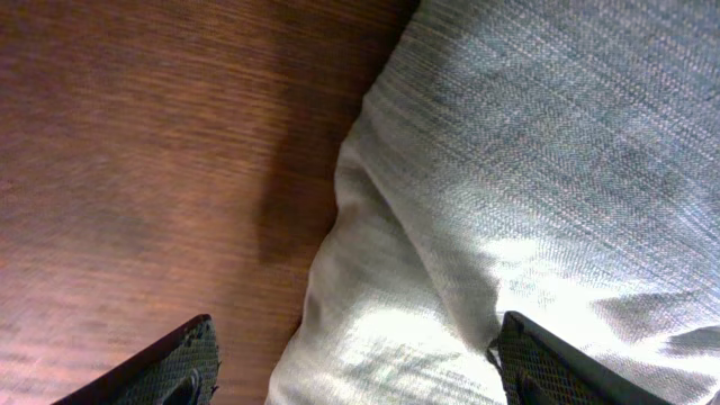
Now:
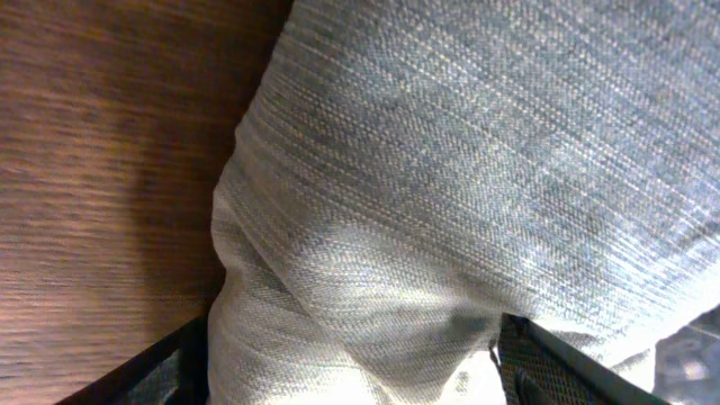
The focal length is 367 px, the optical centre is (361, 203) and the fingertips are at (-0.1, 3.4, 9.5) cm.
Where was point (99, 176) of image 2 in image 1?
[264, 129]
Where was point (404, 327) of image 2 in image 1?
[480, 271]
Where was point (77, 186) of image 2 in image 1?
[249, 135]
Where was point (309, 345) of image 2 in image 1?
[405, 267]
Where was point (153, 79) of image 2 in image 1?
[308, 60]
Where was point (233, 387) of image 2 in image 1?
[343, 290]
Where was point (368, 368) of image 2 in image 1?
[448, 294]
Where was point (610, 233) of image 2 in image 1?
[683, 197]
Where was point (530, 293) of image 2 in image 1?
[606, 248]
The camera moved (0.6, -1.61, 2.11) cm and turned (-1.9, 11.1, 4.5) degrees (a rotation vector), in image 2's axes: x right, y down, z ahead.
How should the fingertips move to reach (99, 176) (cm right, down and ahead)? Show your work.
In image 1: (264, 129)
Lens distortion: small
Corrected for the turn = (264, 129) rotated by (1.9, -11.1, -4.5) degrees = (175, 121)
Disparity in x = 175 − 99 = 76 px
Pixels from centre = 175 − 361 = -186 px
Depth = (focal length × move right − pixels from centre × move ahead) ÷ disparity = (367 × 0.6 − (-186) × 2.11) ÷ 76 = (220.2 − (-392.46)) ÷ 76 = 612.66 ÷ 76 = 8.1 cm
Right of the camera = (x − centre x) × depth ÷ focal length = (99 − 361) × 8.1 ÷ 367 = -5.8 cm
Down from the camera = (y − centre y) × depth ÷ focal length = (176 − 203) × 8.1 ÷ 367 = -0.6 cm
Offset = (right, down, depth) − fingertips = (-5.8, -0.6, 8.1) − (-0.1, 3.4, 9.5) = (-5.7, -4.0, -1.4) cm
Would the fingertips close on that exact spot? no
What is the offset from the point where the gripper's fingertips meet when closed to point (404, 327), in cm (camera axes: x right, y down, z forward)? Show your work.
In image 1: (480, 271)
Lens distortion: small
Corrected for the turn = (480, 271) rotated by (1.9, -11.1, -4.5) degrees = (409, 249)
Disparity in y = 249 − 327 = -78 px
Pixels from centre = 249 − 203 = 46 px
Depth = (focal length × move down − pixels from centre × move ahead) ÷ disparity = (367 × (-1.61) − 46 × 2.11) ÷ (-78) = (-590.87 − 97.06) ÷ (-78) = -687.93 ÷ (-78) = 8.8 cm
Right of the camera = (x − centre x) × depth ÷ focal length = (404 − 361) × 8.8 ÷ 367 = 1.0 cm
Down from the camera = (y − centre y) × depth ÷ focal length = (327 − 203) × 8.8 ÷ 367 = 3.0 cm
Offset = (right, down, depth) − fingertips = (1.0, 3.0, 8.8) − (-0.1, 3.4, 9.5) = (1.1, -0.4, -0.7) cm
Would the fingertips close on that exact spot? yes
